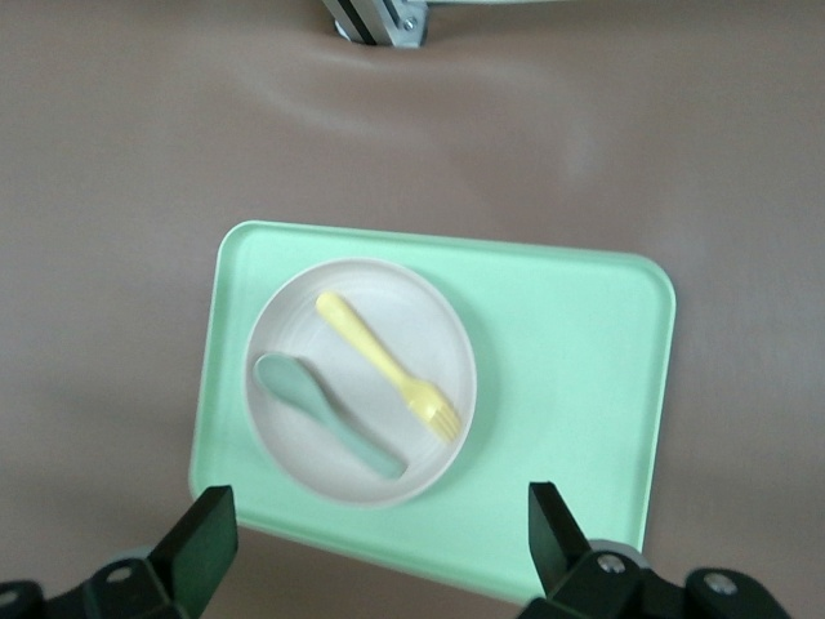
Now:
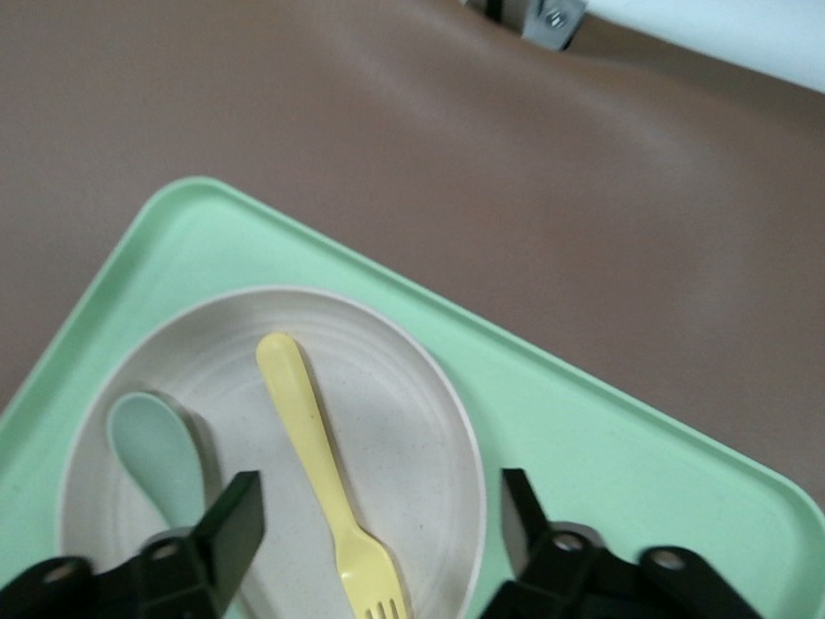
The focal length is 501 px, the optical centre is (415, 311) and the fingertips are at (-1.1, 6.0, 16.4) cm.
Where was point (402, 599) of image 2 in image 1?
[447, 404]
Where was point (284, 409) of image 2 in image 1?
[345, 333]
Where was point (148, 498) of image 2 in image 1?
[294, 406]
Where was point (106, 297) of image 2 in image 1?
[221, 314]
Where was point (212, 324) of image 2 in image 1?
[285, 303]
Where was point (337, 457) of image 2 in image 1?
[384, 347]
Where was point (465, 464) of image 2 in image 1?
[452, 324]
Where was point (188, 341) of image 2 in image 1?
[277, 318]
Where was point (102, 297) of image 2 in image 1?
[219, 315]
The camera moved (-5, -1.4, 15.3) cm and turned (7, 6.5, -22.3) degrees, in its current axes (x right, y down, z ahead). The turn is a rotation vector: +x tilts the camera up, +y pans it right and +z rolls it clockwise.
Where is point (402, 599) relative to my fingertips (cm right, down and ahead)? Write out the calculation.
Match in image 1: (447, 404)
Lens distortion: small
With the camera's turn undone = (447, 404) rotated by (-7, -6.5, 22.3) degrees = (340, 462)
Parallax in y = 462 − 599 = -137 px
Pixels from centre = 462 − 311 = 151 px
Depth = (focal length × move down − pixels from centre × move ahead) ÷ parallax = (501 × (-1.4) − 151 × 15.3) ÷ (-137) = (-701.4 − 2310.3) ÷ (-137) = -3011.7 ÷ (-137) = 22.0 cm
Right of the camera ≈ -0.6 cm
Down from the camera ≈ 12.8 cm
Offset = (right, down, depth) − fingertips = (-0.6, 12.8, 22.0) − (-1.1, 6.0, 16.4) = (0.5, 6.8, 5.6) cm
If I closed now, would that point be between the fingertips? no
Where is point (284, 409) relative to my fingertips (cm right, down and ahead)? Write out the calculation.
Match in image 1: (345, 333)
Lens distortion: small
With the camera's turn undone = (345, 333) rotated by (-7, -6.5, 22.3) degrees = (271, 354)
Parallax in y = 354 − 409 = -55 px
Pixels from centre = 354 − 311 = 43 px
Depth = (focal length × move down − pixels from centre × move ahead) ÷ parallax = (501 × (-1.4) − 43 × 15.3) ÷ (-55) = (-701.4 − 657.9) ÷ (-55) = -1359.3 ÷ (-55) = 24.7 cm
Right of the camera = (x − centre x) × depth ÷ focal length = (284 − 415) × 24.7 ÷ 501 = -6.5 cm
Down from the camera = (y − centre y) × depth ÷ focal length = (409 − 311) × 24.7 ÷ 501 = 4.8 cm
Offset = (right, down, depth) − fingertips = (-6.5, 4.8, 24.7) − (-1.1, 6.0, 16.4) = (-5.4, -1.2, 8.3) cm
If I closed now, would that point be between the fingertips? no
